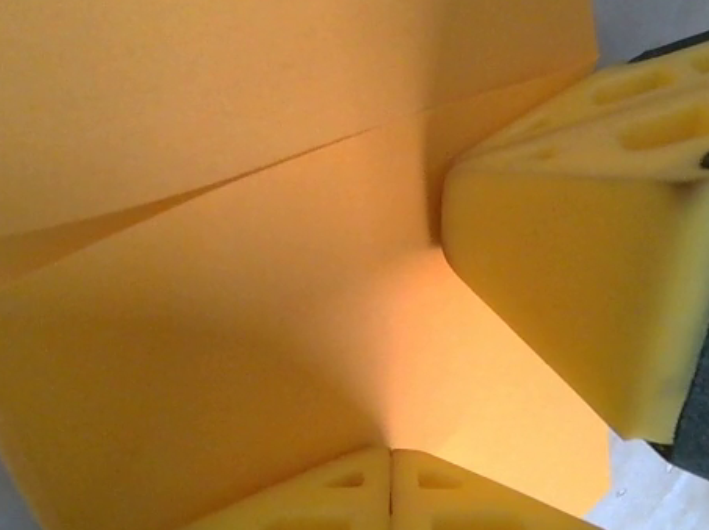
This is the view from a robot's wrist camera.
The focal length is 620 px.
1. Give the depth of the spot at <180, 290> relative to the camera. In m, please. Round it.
0.07 m or so.
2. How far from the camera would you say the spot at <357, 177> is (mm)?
The depth is 80 mm.
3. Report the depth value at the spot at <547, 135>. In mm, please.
The depth is 79 mm.
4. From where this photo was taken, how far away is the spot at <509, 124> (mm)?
Looks like 92 mm.
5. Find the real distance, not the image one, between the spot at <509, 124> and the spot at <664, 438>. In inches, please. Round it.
About 2 in apart.
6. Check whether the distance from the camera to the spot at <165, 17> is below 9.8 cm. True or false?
True
